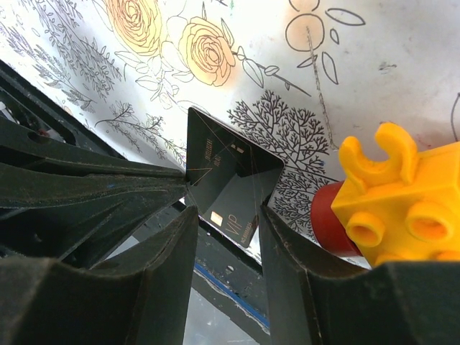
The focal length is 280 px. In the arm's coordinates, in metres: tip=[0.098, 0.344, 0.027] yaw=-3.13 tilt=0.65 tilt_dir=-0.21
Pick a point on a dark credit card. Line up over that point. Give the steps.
Dark credit card: at (232, 174)
Where the gripper would land: (240, 199)
Offset right in the picture ≈ -0.005 m
Offset up in the picture ≈ 0.016 m
Picture right, in the arm's axes = (cos(yaw), sin(yaw)) = (cos(-3.13), sin(-3.13)) = (-1.000, -0.012)
Picture up, in the arm's axes = (-sin(yaw), cos(yaw)) = (0.012, -1.000)
Move = offset right × picture right + offset up × picture up = -0.005 × (-1.000, -0.012) + 0.016 × (0.012, -1.000) = (0.005, -0.016) m
Target = tip + move = (0.098, 0.344) + (0.005, -0.016) = (0.103, 0.328) m
Distance to move = √(0.005² + (-0.016)²) = 0.017 m
Lined up already (within 0.02 m)? 0.017 < 0.02, so yes
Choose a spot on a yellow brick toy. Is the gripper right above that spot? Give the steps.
Yellow brick toy: at (397, 205)
Where the gripper would land: (240, 199)
Offset right in the picture ≈ 0.066 m
Offset up in the picture ≈ 0.062 m (measured in the arm's xy plane; from this camera angle, the point appears below the landing spot)
Picture right, in the arm's axes = (cos(yaw), sin(yaw)) = (cos(-3.13), sin(-3.13)) = (-1.000, -0.012)
Picture up, in the arm's axes = (-sin(yaw), cos(yaw)) = (0.012, -1.000)
Move = offset right × picture right + offset up × picture up = 0.066 × (-1.000, -0.012) + 0.062 × (0.012, -1.000) = (-0.065, -0.063) m
Target = tip + move = (0.098, 0.344) + (-0.065, -0.063) = (0.033, 0.281) m
Distance to move = √((-0.065)² + (-0.063)²) = 0.091 m
Lined up (within 0.02 m)? 0.091 ≥ 0.02, so no
